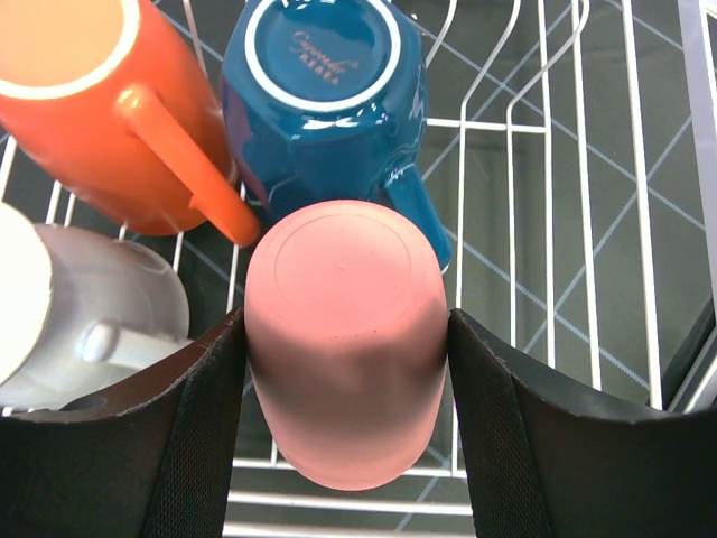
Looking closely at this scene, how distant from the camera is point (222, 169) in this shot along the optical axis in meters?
0.204

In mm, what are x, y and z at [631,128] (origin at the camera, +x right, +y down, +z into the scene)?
(176, -93, 282)

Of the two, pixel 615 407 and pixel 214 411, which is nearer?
pixel 615 407

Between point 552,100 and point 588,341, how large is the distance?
0.156m

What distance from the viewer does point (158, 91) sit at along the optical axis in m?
0.151

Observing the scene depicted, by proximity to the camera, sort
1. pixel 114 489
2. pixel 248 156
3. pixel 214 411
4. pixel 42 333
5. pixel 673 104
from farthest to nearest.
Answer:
pixel 673 104
pixel 248 156
pixel 42 333
pixel 214 411
pixel 114 489

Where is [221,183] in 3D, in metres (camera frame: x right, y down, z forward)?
(-0.054, -0.034, 0.170)

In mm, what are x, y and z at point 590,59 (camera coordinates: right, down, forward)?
(156, -142, 293)

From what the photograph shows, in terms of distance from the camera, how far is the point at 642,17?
0.302 m

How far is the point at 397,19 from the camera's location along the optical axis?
13.6cm

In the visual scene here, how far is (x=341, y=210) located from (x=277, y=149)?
0.030 m

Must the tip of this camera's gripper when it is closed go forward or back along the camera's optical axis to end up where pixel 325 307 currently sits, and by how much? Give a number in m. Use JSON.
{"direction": "back", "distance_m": 0.037}

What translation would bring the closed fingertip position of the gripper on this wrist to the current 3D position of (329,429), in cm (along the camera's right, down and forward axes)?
(-0.5, 2.9, -2.0)

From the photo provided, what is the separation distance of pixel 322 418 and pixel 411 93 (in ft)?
0.335

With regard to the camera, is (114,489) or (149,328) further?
(149,328)

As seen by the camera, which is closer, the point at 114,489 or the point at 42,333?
the point at 114,489

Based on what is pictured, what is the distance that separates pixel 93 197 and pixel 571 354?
254mm

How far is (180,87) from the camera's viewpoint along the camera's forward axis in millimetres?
163

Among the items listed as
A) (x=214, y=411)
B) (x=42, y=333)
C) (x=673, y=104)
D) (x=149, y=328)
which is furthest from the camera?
(x=673, y=104)

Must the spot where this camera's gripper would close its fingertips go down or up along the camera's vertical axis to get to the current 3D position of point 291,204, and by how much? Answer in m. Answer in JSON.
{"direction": "up", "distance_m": 0.043}

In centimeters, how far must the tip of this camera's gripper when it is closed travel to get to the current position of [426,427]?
4.4

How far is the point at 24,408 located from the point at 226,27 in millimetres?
252

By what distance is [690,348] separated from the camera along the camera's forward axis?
0.252 metres

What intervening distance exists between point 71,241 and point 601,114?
304 mm

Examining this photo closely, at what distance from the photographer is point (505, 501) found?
0.091 metres

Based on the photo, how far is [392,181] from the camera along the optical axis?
0.156m

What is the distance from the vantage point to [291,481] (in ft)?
0.750
